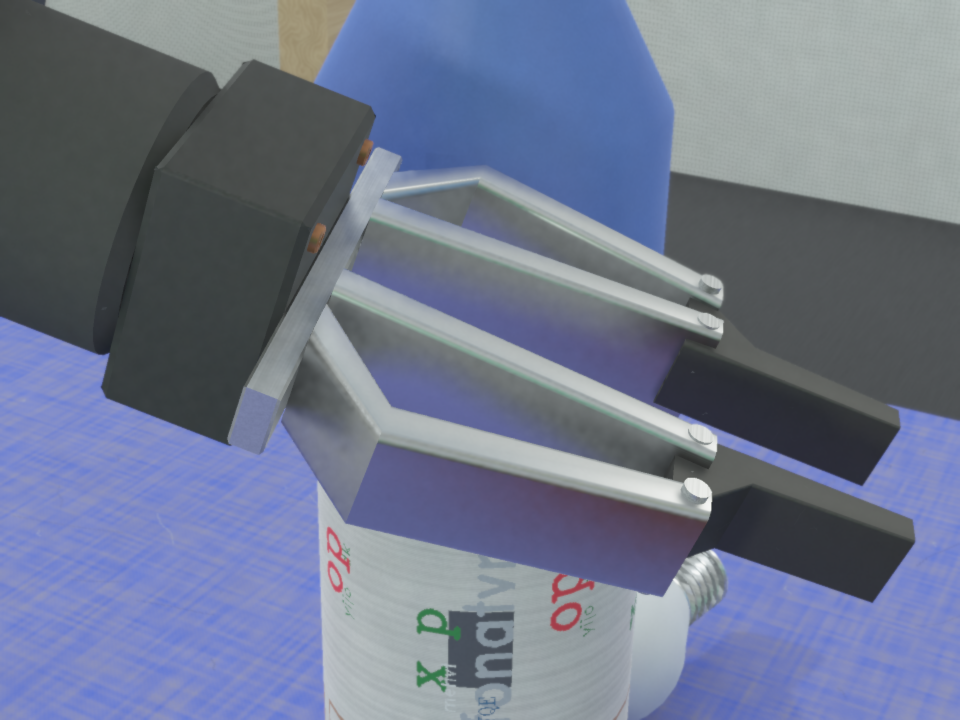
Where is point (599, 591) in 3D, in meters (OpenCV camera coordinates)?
(0.030, 0.059, 0.373)

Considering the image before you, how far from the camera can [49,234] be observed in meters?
0.235

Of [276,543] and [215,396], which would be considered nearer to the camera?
[215,396]

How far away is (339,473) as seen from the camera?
0.745 feet

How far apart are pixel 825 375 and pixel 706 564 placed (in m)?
1.804

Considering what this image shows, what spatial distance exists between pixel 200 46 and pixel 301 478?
3241 millimetres

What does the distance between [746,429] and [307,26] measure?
2834 millimetres

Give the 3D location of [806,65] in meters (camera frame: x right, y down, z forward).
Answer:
(0.658, -0.594, 2.953)

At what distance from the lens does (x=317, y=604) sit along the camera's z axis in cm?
56.2

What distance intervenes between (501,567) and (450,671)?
3.4cm

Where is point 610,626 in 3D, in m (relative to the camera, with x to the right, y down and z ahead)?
(0.034, 0.070, 0.383)

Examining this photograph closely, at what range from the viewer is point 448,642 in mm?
366

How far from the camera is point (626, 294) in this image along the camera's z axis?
0.895ft

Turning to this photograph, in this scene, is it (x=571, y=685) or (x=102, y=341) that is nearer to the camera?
(x=102, y=341)

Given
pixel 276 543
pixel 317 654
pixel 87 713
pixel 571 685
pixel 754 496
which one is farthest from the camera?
pixel 276 543

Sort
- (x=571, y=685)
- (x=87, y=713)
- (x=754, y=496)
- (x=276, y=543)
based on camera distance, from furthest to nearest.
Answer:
(x=276, y=543) → (x=87, y=713) → (x=571, y=685) → (x=754, y=496)

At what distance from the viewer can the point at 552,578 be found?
362 mm

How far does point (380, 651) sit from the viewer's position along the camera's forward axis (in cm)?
37.6

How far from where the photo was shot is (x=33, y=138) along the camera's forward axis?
0.765 feet

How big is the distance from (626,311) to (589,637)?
133 millimetres

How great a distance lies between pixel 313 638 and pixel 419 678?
177 mm

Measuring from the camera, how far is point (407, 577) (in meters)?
0.362

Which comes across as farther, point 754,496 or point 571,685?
point 571,685
